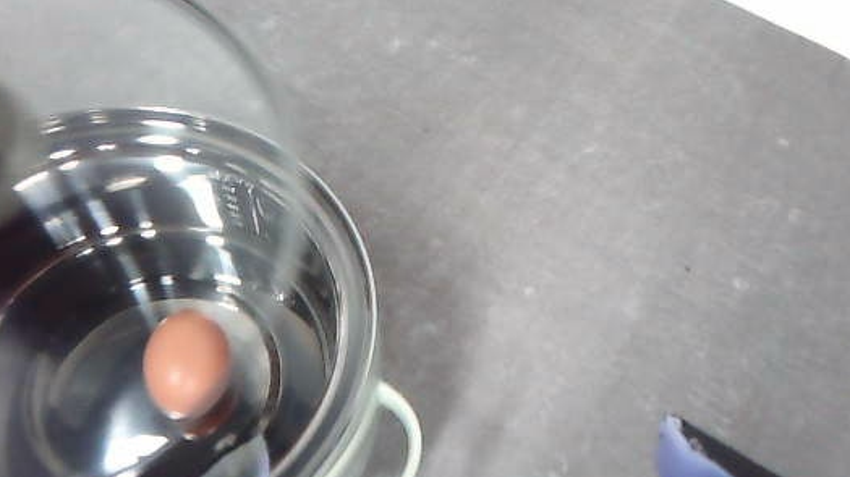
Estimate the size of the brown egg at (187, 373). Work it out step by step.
Actual span ≈ 5.5 cm
Edge pixels: (178, 312), (195, 416)
Span in the image = √((195 - 178)² + (416 - 312)²) = 105 px
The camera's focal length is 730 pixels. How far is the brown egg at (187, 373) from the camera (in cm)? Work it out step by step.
Distance = focal length × actual span / span in the image = 730 × 5.5 / 105 = 38.2 cm
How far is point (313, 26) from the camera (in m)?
0.594
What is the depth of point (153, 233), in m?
0.414
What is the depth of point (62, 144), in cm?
36.6
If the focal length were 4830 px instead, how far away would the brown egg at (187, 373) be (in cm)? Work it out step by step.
Distance = focal length × actual span / span in the image = 4830 × 5.5 / 105 = 253.0 cm
